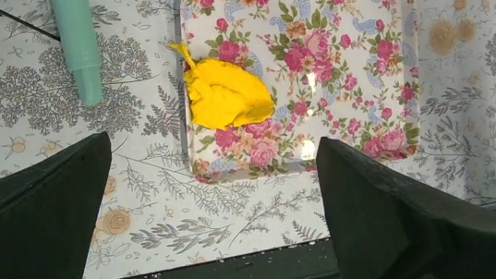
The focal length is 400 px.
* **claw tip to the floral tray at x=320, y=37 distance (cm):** 35.0
